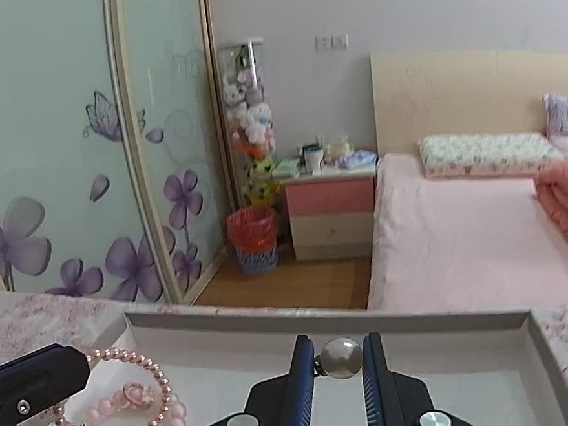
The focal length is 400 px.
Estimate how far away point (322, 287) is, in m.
1.819
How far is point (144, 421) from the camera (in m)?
0.231
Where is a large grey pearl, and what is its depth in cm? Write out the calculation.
Pixel: (340, 359)
Endpoints: (340, 338), (340, 379)
Span in pixels = 379 - 338 = 41 px
Physical span ≈ 1.3 cm
Distance = focal length × physical span / span in pixels = 400 × 1.3 / 41 = 12.7 cm
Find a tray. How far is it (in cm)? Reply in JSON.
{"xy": [492, 370], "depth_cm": 25.0}
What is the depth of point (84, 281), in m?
1.129
